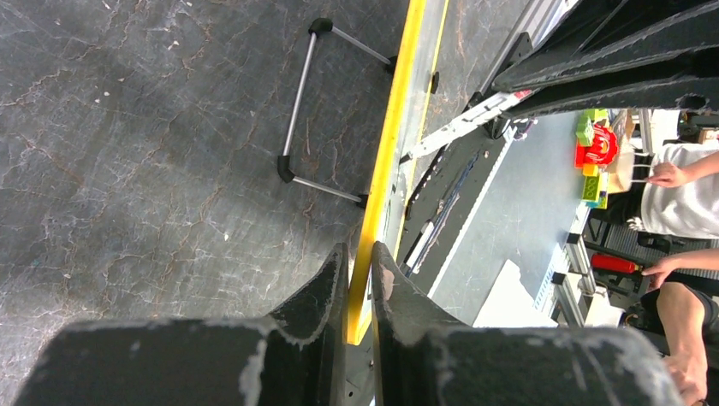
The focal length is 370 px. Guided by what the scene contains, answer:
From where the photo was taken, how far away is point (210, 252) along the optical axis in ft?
0.99

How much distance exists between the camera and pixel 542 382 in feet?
0.10

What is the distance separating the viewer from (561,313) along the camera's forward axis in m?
0.90

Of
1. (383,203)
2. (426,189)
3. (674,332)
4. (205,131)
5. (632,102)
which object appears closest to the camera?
(383,203)

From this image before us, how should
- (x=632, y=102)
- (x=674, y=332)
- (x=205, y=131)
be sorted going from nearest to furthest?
1. (x=632, y=102)
2. (x=205, y=131)
3. (x=674, y=332)

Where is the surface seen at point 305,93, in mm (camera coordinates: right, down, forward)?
(-51, -102, 348)

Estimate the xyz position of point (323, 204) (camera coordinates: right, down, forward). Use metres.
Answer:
(-0.036, 0.002, 0.376)

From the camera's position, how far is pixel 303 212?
0.36 meters

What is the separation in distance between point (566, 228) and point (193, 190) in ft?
2.75

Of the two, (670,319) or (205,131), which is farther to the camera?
(670,319)

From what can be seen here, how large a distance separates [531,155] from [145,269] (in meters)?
0.65

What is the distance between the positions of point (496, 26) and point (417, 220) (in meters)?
0.34

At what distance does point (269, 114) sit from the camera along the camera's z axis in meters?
0.33

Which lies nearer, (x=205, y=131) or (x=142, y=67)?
(x=142, y=67)

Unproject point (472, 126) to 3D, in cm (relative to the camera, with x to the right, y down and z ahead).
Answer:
(6.0, -4.1, 19.5)

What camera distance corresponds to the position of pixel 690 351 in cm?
84.5

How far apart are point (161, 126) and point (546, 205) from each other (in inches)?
28.76

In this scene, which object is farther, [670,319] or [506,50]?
[670,319]

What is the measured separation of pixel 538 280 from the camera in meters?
0.77

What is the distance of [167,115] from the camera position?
271 mm

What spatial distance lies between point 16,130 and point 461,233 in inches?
19.49

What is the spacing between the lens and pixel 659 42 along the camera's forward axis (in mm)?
151

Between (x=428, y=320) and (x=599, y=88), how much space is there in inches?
6.28
